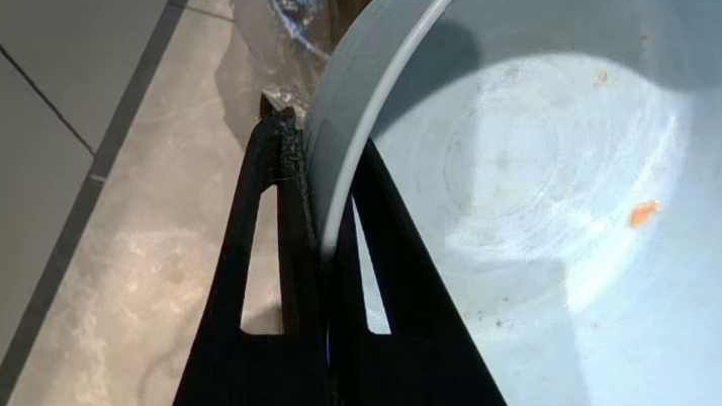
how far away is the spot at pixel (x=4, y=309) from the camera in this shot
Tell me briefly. Looks like 53 centimetres.
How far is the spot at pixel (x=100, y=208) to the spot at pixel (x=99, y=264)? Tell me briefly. Approximately 7 centimetres.
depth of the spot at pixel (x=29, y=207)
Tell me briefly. It's about 52 centimetres away.
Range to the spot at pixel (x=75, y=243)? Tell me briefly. Depth: 70 centimetres.
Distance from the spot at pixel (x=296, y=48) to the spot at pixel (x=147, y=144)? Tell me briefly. About 35 centimetres.
